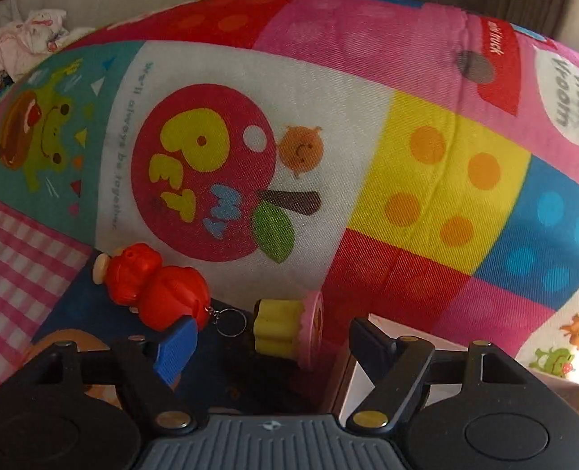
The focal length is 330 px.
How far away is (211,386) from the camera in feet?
0.693

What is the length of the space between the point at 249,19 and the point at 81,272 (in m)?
0.252

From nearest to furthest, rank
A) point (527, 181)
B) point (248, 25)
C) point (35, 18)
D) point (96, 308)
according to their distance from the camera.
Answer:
1. point (527, 181)
2. point (248, 25)
3. point (96, 308)
4. point (35, 18)

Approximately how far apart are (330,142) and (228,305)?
146mm

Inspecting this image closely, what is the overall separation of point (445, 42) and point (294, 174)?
143 mm

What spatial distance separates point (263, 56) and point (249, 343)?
0.667ft

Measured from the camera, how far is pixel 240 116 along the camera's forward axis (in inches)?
8.17

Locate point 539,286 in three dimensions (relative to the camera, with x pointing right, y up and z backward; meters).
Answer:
(0.191, -0.038, -0.200)

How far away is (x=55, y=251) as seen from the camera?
0.261m

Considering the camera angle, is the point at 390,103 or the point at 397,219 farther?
the point at 397,219

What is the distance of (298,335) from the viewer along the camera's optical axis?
0.200 m

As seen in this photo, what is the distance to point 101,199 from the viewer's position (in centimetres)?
25.2

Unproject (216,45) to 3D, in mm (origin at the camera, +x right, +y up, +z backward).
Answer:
(-51, 136, -208)

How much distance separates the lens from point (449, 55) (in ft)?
0.593

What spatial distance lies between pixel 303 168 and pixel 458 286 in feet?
0.457

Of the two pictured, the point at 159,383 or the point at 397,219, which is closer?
the point at 159,383

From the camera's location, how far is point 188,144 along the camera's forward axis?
22.1cm

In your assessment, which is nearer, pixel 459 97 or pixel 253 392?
pixel 459 97

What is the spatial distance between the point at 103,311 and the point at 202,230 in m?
0.106

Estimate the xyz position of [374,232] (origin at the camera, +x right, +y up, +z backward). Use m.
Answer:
(0.056, 0.002, -0.216)

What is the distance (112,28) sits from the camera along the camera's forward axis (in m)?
0.263

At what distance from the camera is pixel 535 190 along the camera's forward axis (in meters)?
0.176

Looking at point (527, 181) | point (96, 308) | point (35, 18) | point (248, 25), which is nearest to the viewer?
point (527, 181)
